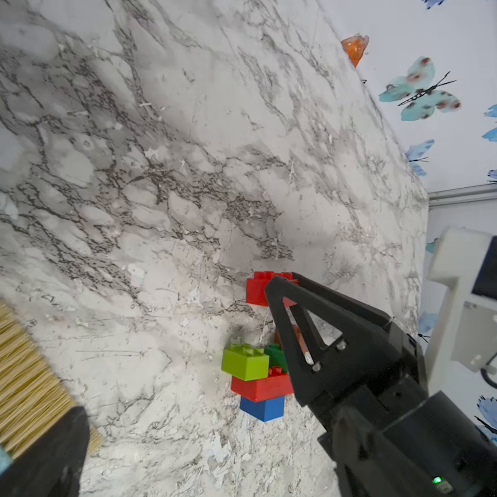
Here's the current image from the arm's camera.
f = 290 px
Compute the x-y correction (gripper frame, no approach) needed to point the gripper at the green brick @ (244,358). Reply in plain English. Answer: Go 31 millimeters to the right and 102 millimeters down.
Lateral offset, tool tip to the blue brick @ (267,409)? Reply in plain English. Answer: 54 millimeters to the right, more or less.
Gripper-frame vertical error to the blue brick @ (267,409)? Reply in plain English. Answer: For the arm to point straight at the blue brick @ (267,409), its up/down shift in the tool frame is 152 millimeters down.
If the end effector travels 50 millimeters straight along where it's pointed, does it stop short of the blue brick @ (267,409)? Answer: Yes.
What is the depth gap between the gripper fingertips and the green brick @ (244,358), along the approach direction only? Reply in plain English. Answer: About 126 millimeters along the axis.
